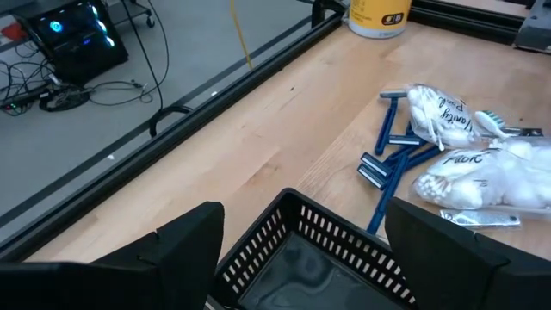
1. Need to align with the black tray seen at [305, 262]: what's my horizontal and vertical correction? Reply in plain English.
Relative to where the gripper currently aims, the black tray seen at [305, 262] lies 15mm right and 124mm down.
2. If the hand keeps moving straight where it points, how far until the fingertips are level with the black tray seen at [305, 262]? Reply in plain English.
The along-axis distance from the fingertips to the black tray seen at [305, 262] works out to 114mm.
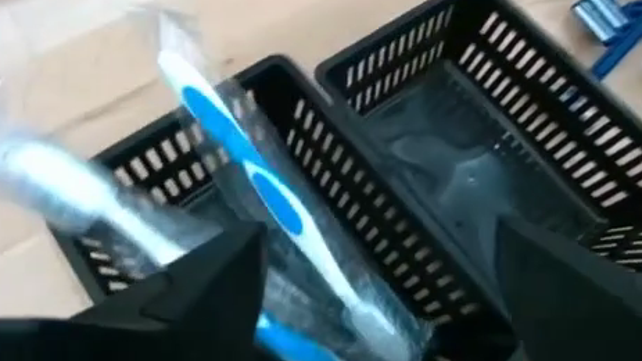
3. If the hand keeps moving straight where it points, how far until the fingertips are level with the black tray seen at [505, 139]? Reply in plain English.
The along-axis distance from the fingertips to the black tray seen at [505, 139] works out to 144mm.
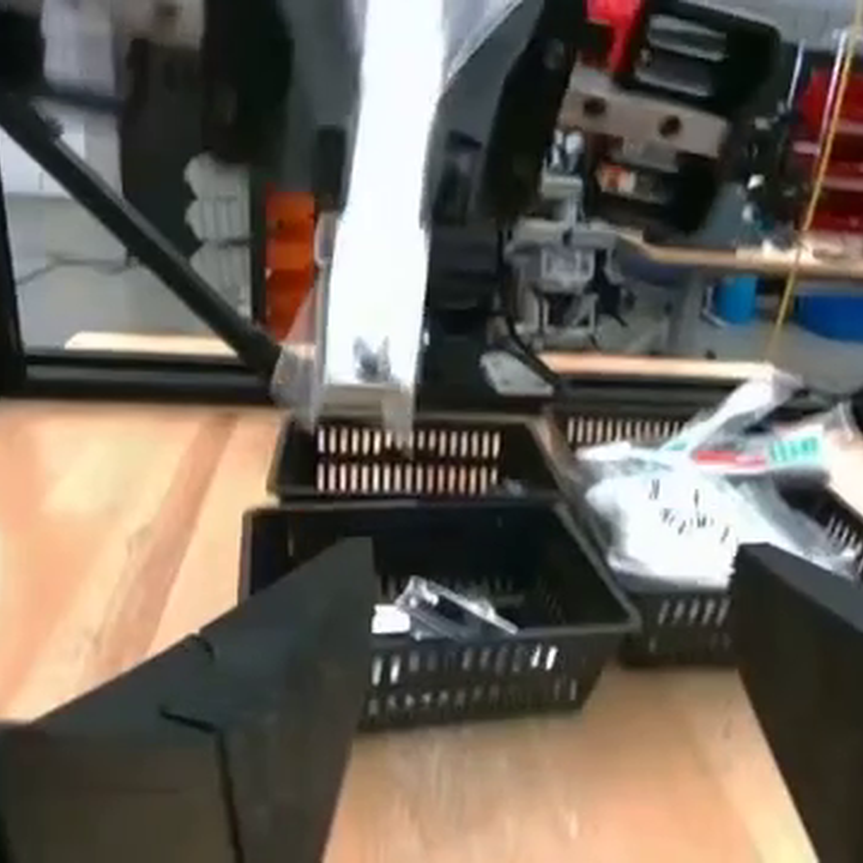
4. If the hand keeps moving straight where it points, how far until the fingertips are level with the tray seen at [502, 550]? Reply in plain English.
The along-axis distance from the fingertips to the tray seen at [502, 550] works out to 263mm.
